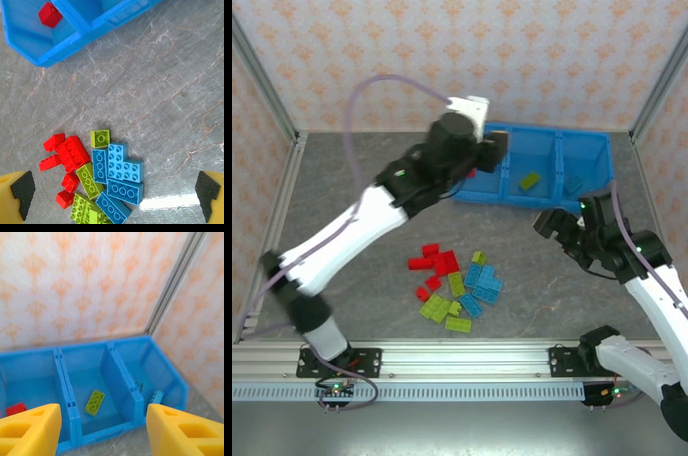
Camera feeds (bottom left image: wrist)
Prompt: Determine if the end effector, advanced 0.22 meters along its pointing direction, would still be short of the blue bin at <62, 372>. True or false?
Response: True.

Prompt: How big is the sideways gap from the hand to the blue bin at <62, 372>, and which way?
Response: Left 0.099 meters.

